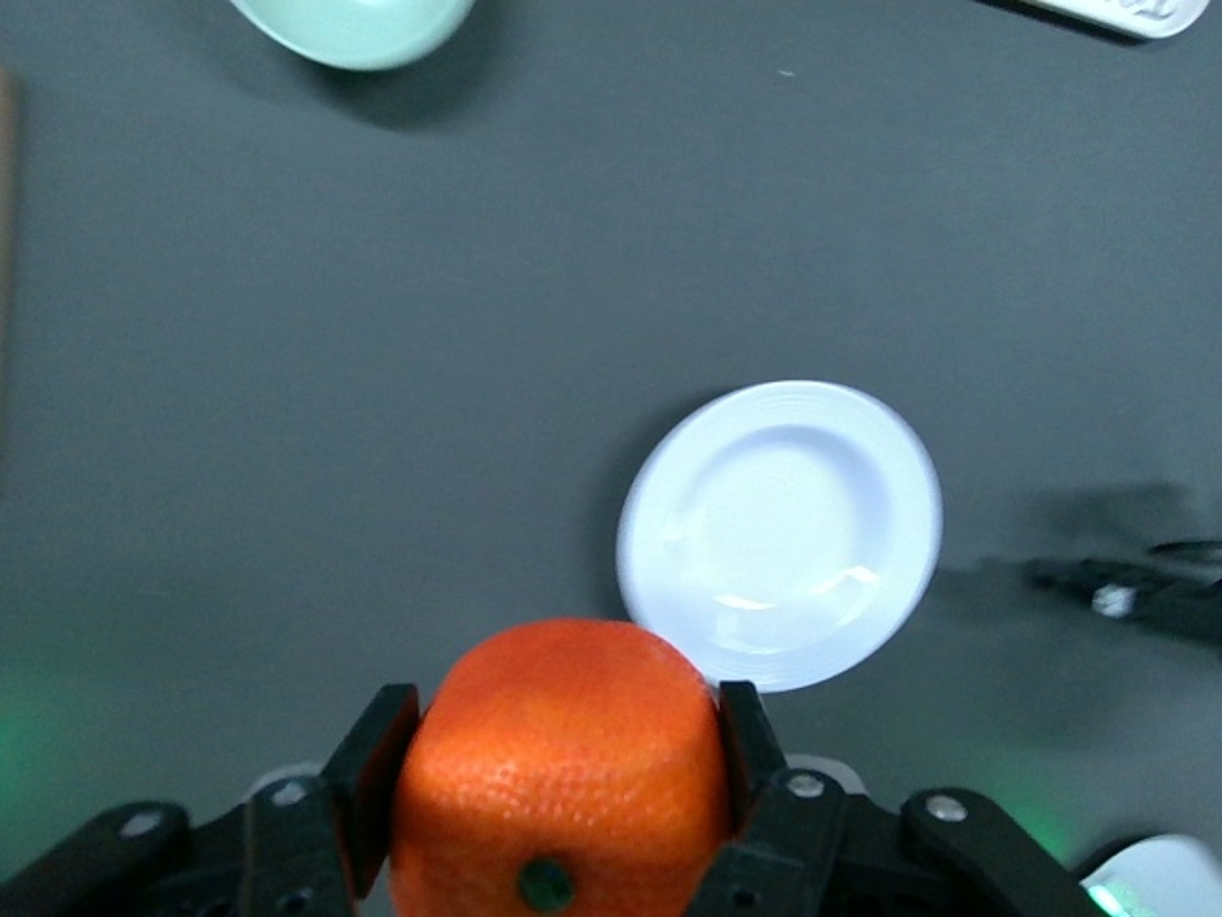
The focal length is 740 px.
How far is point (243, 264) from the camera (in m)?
0.437
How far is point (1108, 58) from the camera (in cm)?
49.4
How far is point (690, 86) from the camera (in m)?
0.456
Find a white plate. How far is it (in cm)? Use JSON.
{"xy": [783, 516], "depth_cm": 52.5}
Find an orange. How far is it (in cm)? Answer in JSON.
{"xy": [562, 788], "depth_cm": 12.1}
